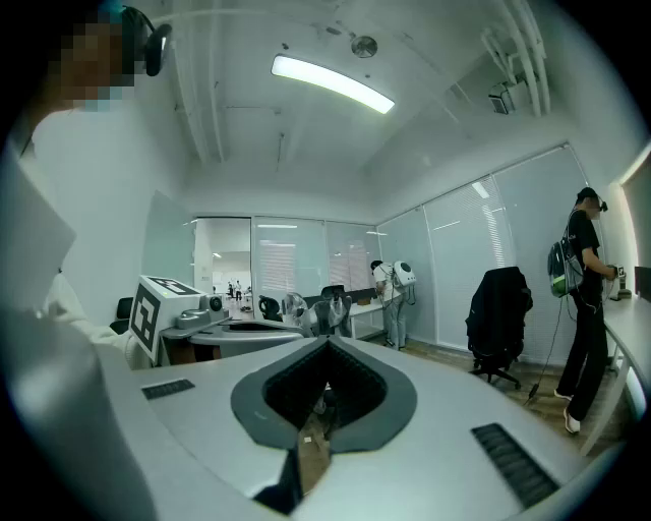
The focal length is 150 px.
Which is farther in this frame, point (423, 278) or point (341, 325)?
point (423, 278)

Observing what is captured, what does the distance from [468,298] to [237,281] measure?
3.559 metres

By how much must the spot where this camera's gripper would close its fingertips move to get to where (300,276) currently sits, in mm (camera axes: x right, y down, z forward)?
(-470, 183, 2527)

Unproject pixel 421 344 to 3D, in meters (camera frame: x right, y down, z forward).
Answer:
(1.591, 1.394, 2.217)

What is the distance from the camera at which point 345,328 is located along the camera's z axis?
193.0cm

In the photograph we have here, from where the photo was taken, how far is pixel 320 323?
73.90 inches

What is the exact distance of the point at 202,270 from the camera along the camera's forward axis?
214.4cm

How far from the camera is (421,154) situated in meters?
2.211

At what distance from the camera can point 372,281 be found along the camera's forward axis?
125.72 inches

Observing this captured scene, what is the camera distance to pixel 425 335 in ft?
7.487

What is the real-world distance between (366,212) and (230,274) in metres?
3.066

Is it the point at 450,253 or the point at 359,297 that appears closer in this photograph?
the point at 450,253

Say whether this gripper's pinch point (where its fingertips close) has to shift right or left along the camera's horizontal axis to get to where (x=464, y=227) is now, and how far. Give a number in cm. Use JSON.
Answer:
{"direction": "right", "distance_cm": 198.7}

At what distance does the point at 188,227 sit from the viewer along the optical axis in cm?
203.0

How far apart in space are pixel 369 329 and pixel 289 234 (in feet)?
7.976

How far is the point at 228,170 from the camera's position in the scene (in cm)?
242.3

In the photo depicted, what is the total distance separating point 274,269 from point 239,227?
97.1 centimetres

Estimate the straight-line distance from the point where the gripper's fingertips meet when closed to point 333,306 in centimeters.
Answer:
179.5

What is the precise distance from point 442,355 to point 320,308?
1.897m

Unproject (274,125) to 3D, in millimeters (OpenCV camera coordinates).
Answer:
(-929, -2359, 2058)

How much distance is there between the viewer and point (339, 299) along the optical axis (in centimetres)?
188.2

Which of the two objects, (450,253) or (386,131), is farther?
(386,131)

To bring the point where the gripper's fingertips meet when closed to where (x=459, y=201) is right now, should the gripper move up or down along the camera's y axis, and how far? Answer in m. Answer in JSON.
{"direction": "up", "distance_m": 0.963}

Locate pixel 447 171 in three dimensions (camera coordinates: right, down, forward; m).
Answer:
(1.896, -1.458, 1.889)

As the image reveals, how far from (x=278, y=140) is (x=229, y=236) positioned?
199.1cm
